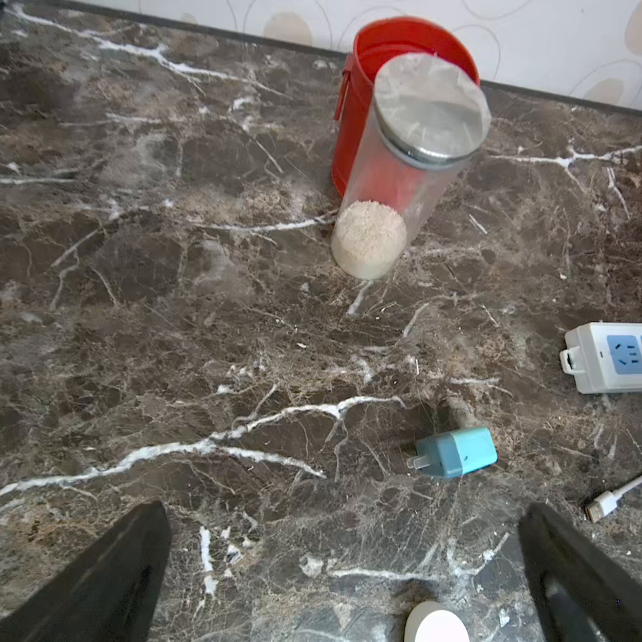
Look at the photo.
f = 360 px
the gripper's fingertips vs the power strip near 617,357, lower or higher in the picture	lower
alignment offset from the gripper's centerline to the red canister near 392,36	42 mm right, then 147 mm up
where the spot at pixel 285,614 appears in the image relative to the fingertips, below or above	below
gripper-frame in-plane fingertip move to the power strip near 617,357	251 mm right, then 87 mm down
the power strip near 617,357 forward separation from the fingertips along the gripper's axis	213 mm
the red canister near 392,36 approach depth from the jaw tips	286 mm
